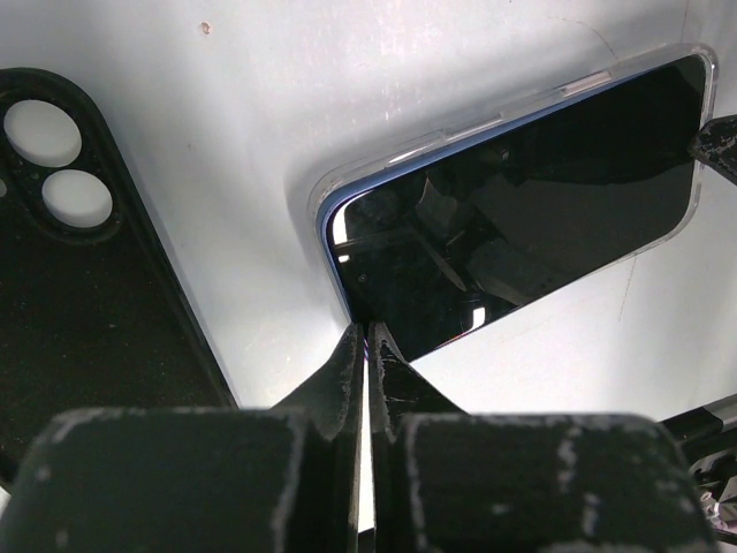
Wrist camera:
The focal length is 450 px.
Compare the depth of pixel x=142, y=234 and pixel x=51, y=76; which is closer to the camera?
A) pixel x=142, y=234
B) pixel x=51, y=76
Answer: B) pixel x=51, y=76
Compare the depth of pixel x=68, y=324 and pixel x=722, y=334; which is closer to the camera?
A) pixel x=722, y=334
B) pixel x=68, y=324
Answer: B) pixel x=68, y=324
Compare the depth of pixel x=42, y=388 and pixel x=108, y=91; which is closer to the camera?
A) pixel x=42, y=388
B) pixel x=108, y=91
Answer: B) pixel x=108, y=91
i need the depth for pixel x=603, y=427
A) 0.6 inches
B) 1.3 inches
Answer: B) 1.3 inches
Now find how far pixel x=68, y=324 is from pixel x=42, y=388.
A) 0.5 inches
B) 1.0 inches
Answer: B) 1.0 inches
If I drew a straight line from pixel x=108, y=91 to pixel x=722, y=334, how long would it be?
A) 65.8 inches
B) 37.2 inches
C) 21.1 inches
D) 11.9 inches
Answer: D) 11.9 inches
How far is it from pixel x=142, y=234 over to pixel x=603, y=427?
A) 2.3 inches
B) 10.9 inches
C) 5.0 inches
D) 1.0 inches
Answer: C) 5.0 inches
